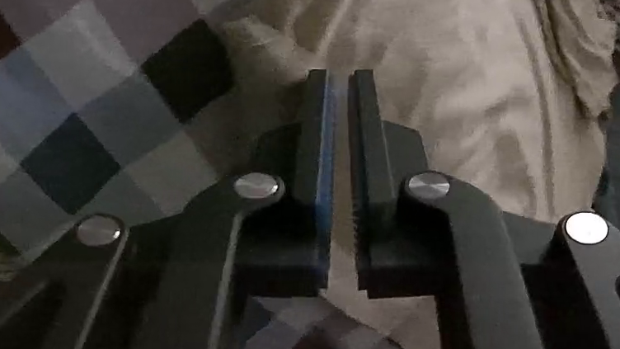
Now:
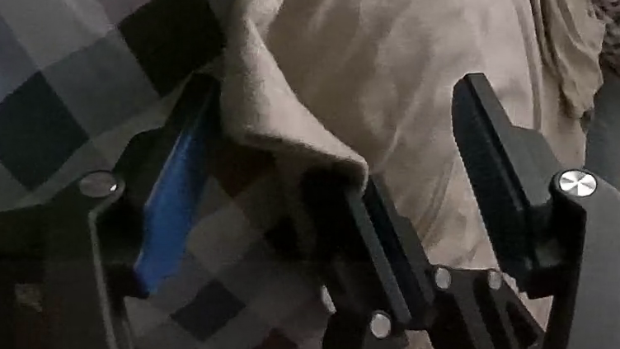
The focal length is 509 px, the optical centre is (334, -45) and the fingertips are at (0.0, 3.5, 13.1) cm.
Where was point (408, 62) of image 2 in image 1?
[405, 82]
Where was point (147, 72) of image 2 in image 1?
[170, 105]
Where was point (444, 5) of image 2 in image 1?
[439, 26]
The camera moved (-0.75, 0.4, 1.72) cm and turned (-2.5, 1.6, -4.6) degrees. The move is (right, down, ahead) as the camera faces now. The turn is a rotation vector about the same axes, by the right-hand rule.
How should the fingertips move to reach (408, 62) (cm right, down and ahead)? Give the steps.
Match in image 1: (405, 82)
Lens distortion: small
Corrected for the turn = (405, 82) rotated by (2.5, -1.6, 4.6) degrees = (381, 63)
Parallax in x = 381 - 408 = -27 px
Pixels from centre = 381 - 334 = 47 px
Depth = (focal length * move right - pixels from centre * move ahead) / parallax = (509 * (-0.75) - 47 * 1.72) / (-27) = (-381.75 - 80.84) / (-27) = -462.59 / (-27) = 17.1 cm
Right of the camera = (x - centre x) * depth / focal length = (408 - 334) * 17.1 / 509 = 2.5 cm
Down from the camera = (y - centre y) * depth / focal length = (62 - (-45)) * 17.1 / 509 = 3.6 cm
Offset = (right, down, depth) - fingertips = (2.5, 3.6, 17.1) - (0.0, 3.5, 13.1) = (2.5, 0.1, 4.0) cm
Between the fingers? no
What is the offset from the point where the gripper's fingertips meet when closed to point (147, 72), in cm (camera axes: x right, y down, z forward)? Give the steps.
Match in image 1: (170, 105)
Lens distortion: too large to triangulate
Estimated depth ~ 11.9 cm
Right of the camera ~ -4.7 cm
Down from the camera ~ 2.9 cm
Offset = (right, down, depth) - fingertips = (-4.7, 2.9, 11.9) - (0.0, 3.5, 13.1) = (-4.7, -0.6, -1.2) cm
Between the fingers? maybe
